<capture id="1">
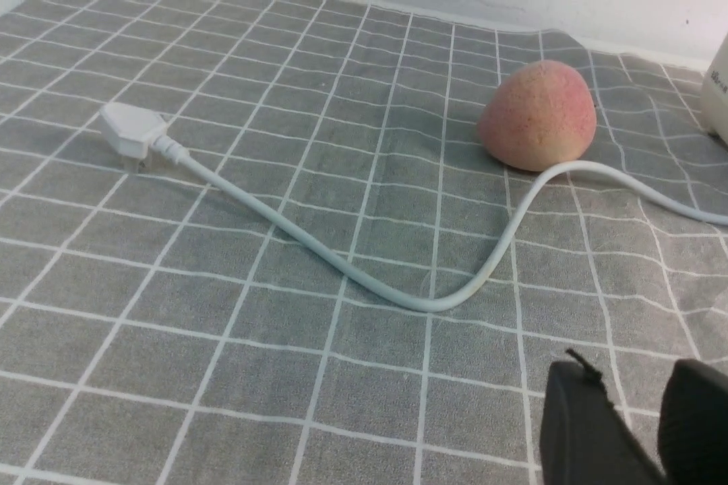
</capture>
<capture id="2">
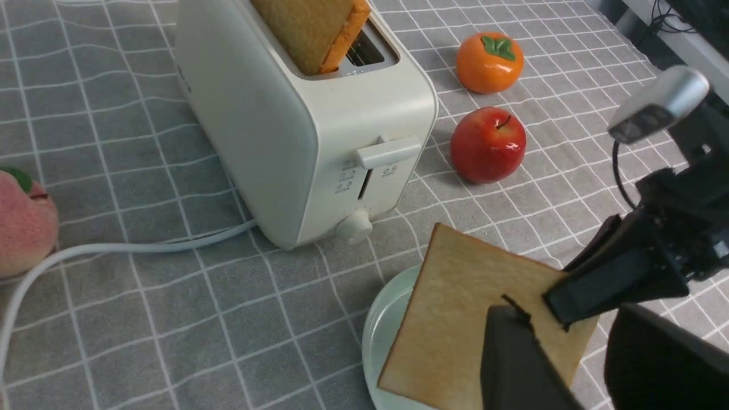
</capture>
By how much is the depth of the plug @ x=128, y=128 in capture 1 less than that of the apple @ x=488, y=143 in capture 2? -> 19.2 centimeters
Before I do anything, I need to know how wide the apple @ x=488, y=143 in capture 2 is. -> ~8.2 centimeters
